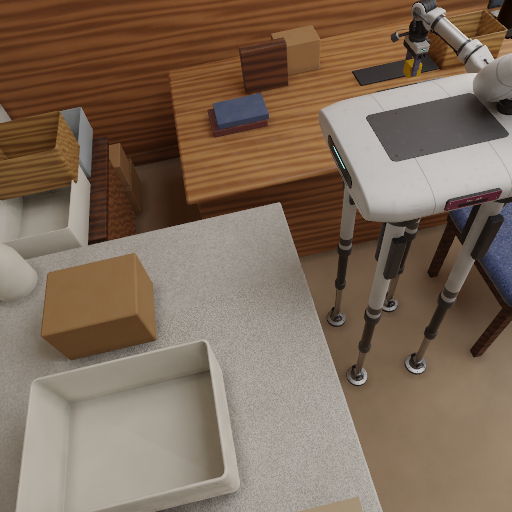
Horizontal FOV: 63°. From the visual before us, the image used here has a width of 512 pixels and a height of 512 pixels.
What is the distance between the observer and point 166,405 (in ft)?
4.229

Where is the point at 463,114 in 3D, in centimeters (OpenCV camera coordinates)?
(52.0, -35.5, 105.3)

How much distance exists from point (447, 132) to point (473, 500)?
57.82 inches

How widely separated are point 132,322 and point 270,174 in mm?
854

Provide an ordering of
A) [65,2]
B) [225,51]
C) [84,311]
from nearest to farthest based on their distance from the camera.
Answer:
[84,311], [65,2], [225,51]

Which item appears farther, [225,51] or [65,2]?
[225,51]

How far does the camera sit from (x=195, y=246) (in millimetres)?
1647

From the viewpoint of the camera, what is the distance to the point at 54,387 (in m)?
1.210

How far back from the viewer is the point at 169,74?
2.317 m

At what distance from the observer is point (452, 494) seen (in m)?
1.676

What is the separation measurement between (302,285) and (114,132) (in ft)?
6.393

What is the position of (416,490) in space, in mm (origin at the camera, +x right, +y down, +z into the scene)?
(648, 947, 1696)

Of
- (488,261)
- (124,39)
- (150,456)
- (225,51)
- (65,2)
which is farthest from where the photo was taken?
(225,51)

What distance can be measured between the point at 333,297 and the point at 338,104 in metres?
1.278

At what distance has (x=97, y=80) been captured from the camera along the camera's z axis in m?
2.502

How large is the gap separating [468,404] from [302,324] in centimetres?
100.6

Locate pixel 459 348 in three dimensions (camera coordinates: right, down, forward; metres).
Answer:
(0.975, 0.443, 2.013)

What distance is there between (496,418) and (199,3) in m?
2.518

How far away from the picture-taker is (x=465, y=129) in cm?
102.1

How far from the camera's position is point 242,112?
76.41 inches

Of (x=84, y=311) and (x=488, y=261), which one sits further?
(x=488, y=261)

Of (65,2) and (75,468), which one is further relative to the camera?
(65,2)

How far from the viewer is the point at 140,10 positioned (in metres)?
2.251
